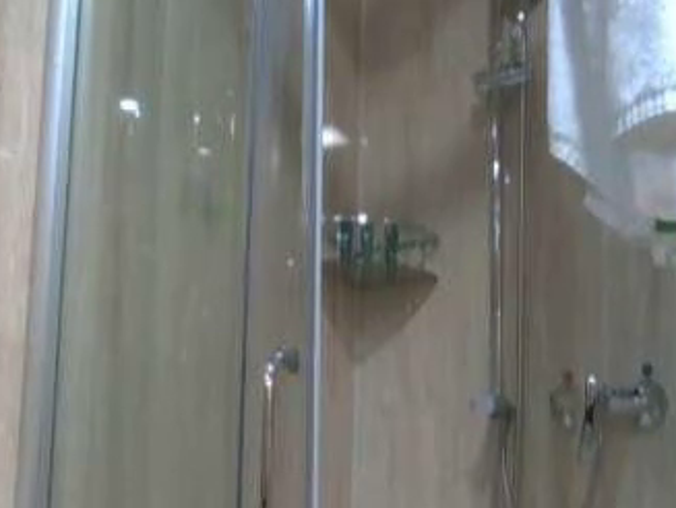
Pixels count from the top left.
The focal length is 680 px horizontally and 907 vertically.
Of point (x=664, y=199) and point (x=265, y=157), the lower depth value goes to point (x=664, y=199).
Looking through the camera, point (x=571, y=484) is about 1.301 m away.
Seen from the camera, point (x=32, y=250) lies at a depth of 0.942 m.
